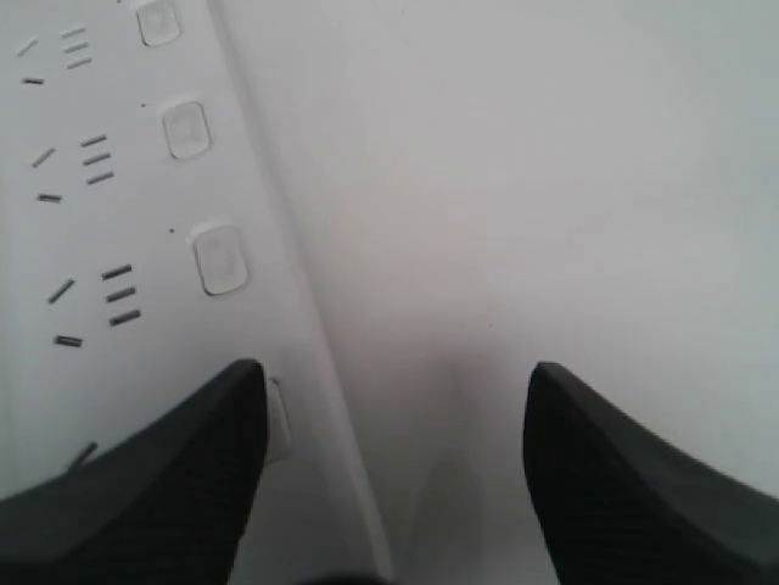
**Looking at the picture, what's the actual width of the switch located at column 223, row 268, in cm?**
1.1

**I want to know how far the switch located at column 223, row 268 is from the camera. Give it in cm.**
14.7

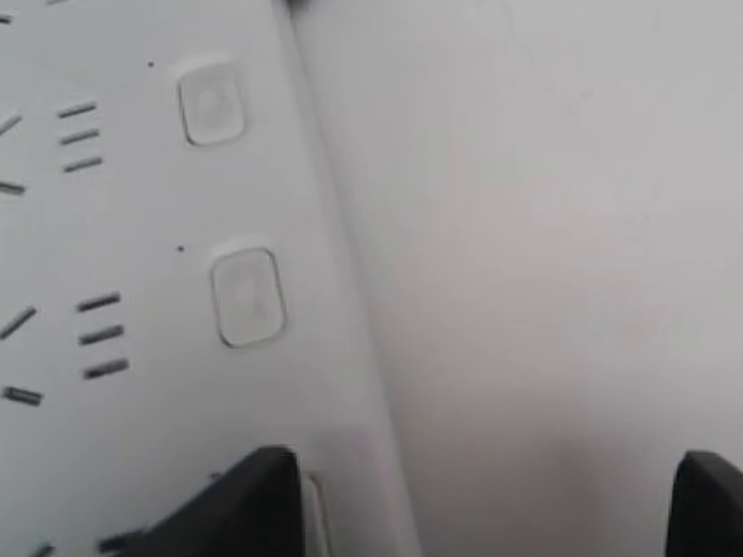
**I want to know how far the switch located at column 250, row 304 is from the camera. Give it in cm.**
14.7

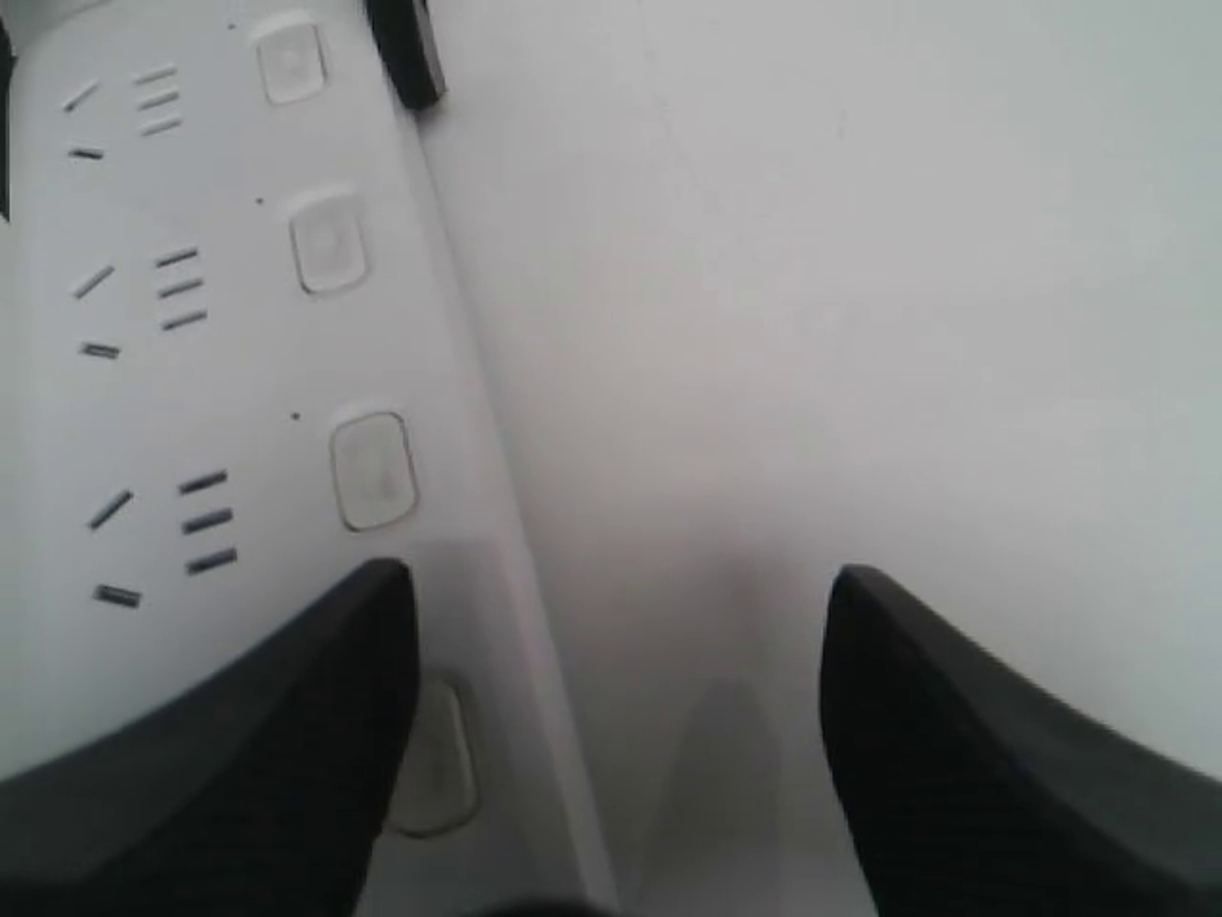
**I want to know how far the switch located at column 371, row 459 is from the camera. Give it in cm.**
14.1

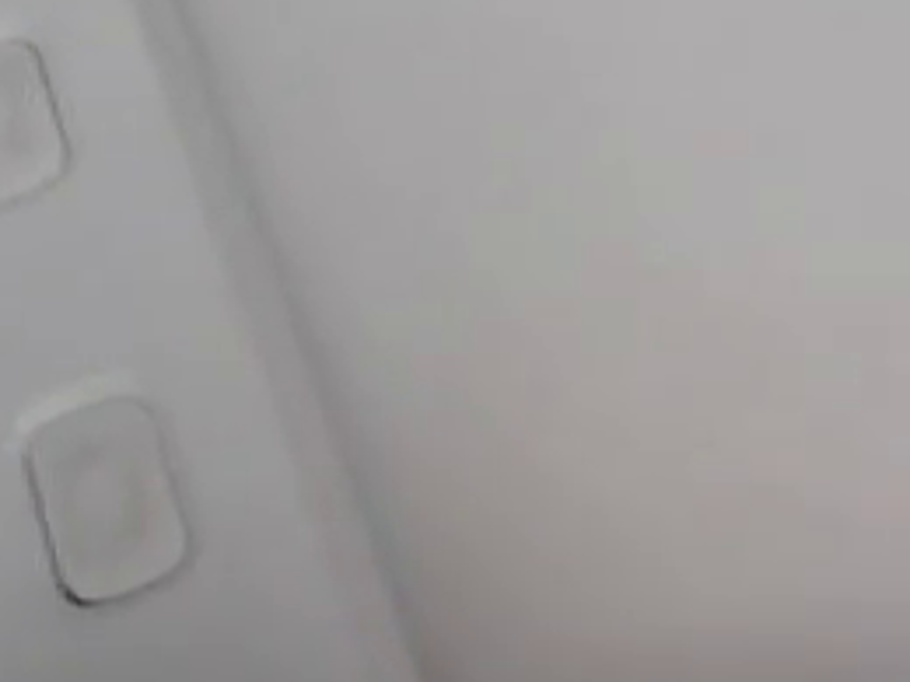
**I want to know how far the switch located at column 96, row 463 is from the camera. Give it in cm.**
14.3

